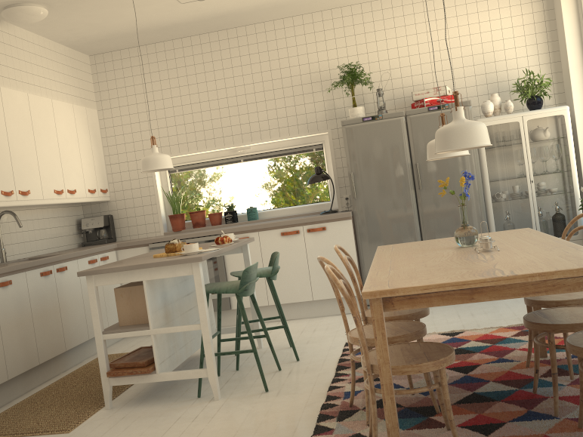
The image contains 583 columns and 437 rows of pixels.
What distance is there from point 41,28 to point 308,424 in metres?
4.30

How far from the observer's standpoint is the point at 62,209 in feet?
21.8

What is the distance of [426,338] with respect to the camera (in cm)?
477

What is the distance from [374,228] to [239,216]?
156cm

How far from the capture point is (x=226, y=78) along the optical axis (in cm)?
674

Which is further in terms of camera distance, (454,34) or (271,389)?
(454,34)

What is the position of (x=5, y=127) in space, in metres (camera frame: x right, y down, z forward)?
(-2.27, -0.72, 5.25)

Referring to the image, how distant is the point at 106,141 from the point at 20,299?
8.63 feet

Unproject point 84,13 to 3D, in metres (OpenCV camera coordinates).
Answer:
(-1.73, -1.72, 5.56)

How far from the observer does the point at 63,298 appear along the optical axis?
534cm

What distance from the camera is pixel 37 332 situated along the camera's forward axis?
16.1 ft

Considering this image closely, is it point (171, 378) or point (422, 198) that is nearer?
point (171, 378)

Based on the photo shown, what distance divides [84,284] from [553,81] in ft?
15.1

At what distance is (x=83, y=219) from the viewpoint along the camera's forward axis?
6844 mm

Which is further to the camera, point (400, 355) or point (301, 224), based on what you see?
point (301, 224)

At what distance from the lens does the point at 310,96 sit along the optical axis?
21.7ft

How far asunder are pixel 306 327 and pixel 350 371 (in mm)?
1667

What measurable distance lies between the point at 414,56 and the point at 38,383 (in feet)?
14.4

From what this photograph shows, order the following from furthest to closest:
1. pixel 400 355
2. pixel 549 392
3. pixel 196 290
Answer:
pixel 196 290 → pixel 549 392 → pixel 400 355

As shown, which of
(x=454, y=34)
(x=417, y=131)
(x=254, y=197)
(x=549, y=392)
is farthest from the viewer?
(x=254, y=197)

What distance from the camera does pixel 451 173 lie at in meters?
5.94

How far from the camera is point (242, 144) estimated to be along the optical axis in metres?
6.75

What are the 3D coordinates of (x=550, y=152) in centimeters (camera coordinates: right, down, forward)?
(224, -57, 586)
